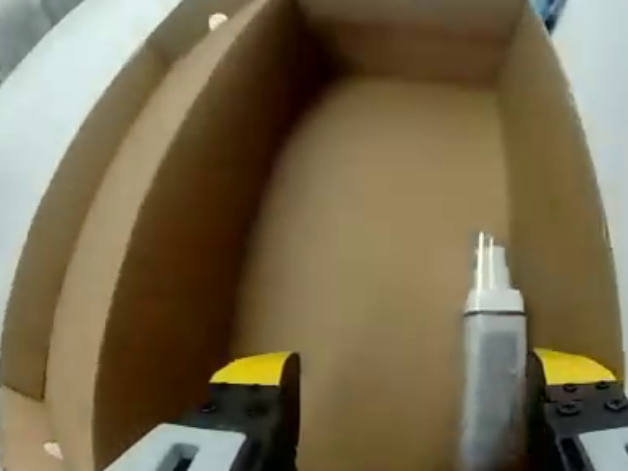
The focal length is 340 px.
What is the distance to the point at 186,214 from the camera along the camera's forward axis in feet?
0.467

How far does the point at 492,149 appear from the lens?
0.622 feet

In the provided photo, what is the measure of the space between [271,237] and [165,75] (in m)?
0.187

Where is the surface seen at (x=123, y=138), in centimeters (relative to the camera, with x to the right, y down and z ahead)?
(-15.9, -7.1, 23.9)

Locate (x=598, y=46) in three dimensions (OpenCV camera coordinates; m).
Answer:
(0.285, -0.202, 0.225)

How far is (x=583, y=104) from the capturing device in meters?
0.198

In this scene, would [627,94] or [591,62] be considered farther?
[591,62]

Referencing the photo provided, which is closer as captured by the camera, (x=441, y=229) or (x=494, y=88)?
(x=441, y=229)

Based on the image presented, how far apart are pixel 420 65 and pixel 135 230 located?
0.206 meters

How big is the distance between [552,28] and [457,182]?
9.75 inches

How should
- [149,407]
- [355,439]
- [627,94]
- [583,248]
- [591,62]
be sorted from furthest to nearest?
1. [591,62]
2. [627,94]
3. [355,439]
4. [149,407]
5. [583,248]

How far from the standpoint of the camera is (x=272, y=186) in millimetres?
207

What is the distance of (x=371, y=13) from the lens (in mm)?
184

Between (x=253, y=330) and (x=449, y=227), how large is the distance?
11.9 cm

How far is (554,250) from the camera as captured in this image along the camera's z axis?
11.5 centimetres

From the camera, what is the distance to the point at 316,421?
150mm

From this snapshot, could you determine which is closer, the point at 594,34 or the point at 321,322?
the point at 321,322

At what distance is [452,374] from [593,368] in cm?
8.0

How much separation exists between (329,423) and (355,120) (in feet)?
0.595

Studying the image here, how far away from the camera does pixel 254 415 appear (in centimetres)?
7.6

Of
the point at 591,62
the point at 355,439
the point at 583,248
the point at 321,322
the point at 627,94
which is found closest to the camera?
the point at 583,248

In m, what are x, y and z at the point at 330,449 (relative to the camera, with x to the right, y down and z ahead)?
(0.001, 0.102, 0.143)

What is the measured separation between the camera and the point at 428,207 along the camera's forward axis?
0.599ft
